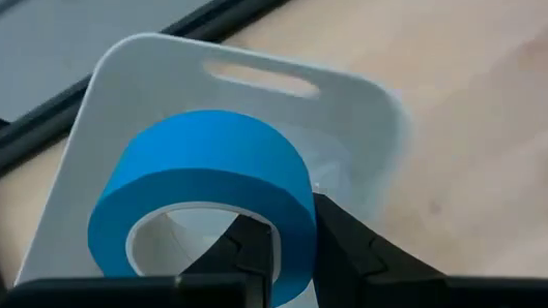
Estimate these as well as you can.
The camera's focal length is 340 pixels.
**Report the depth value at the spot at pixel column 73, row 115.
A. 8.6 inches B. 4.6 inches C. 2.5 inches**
A. 8.6 inches

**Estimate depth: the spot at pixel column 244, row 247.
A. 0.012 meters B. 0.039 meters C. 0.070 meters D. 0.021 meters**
C. 0.070 meters

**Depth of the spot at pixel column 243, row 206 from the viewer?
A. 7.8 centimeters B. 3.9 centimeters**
A. 7.8 centimeters

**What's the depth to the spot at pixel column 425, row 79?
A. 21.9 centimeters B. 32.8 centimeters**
A. 21.9 centimeters

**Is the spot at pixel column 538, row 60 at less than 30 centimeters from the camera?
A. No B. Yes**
B. Yes

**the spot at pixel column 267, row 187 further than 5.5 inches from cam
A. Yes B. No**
B. No

